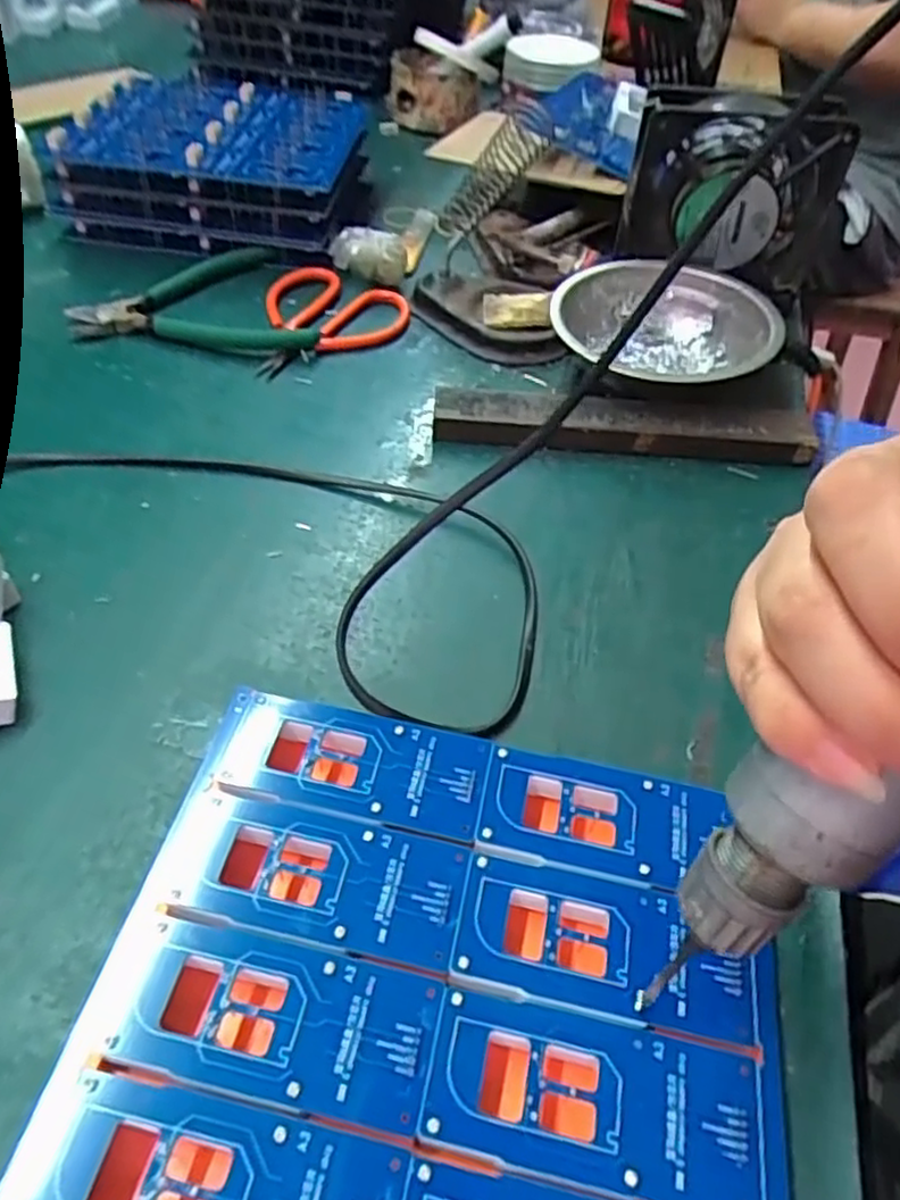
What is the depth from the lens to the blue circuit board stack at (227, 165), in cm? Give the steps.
Edge pixels: (47, 149), (360, 181)
Actual size across the view ≈ 22.6 cm
Size in pixels = √((360 − 47)² + (181 − 149)²) = 315 px
Focal length ≈ 770 px
Depth = focal length × actual size ÷ size in pixels = 770 × 22.6 ÷ 315 = 55.2 cm
